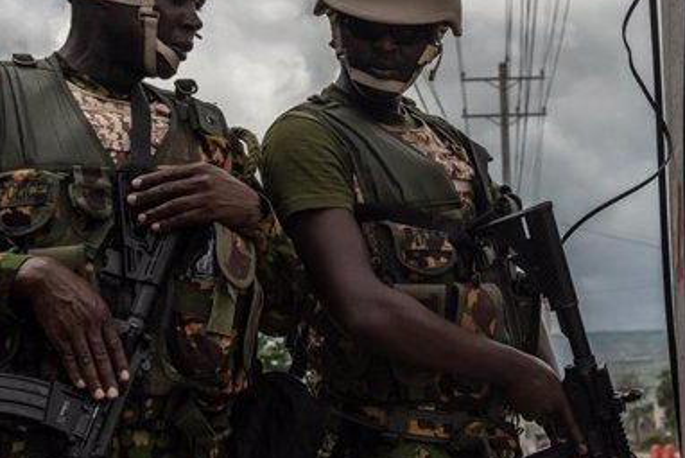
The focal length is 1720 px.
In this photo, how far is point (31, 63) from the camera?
3.59 meters

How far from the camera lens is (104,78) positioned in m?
3.66

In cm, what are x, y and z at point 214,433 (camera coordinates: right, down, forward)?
(-26, 42, 350)

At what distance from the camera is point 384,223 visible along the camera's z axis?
397cm

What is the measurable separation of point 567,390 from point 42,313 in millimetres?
1315

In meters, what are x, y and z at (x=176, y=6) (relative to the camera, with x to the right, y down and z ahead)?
(-0.35, -0.47, 3.64)

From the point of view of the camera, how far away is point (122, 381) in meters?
3.27

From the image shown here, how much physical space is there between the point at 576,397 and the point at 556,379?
0.07m

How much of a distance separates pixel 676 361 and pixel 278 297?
1042 millimetres

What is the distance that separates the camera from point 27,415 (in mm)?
3221

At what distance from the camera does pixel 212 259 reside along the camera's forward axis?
3.51 meters

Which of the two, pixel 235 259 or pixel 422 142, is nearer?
pixel 235 259

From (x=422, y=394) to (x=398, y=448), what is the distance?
13 centimetres

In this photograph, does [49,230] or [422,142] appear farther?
[422,142]

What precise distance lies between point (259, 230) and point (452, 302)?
20.8 inches

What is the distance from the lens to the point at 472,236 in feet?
13.4

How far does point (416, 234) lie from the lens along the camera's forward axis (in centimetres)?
399

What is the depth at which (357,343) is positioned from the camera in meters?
3.86

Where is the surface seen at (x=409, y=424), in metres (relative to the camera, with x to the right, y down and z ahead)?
(0.15, 0.45, 3.92)

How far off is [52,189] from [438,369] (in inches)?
38.2
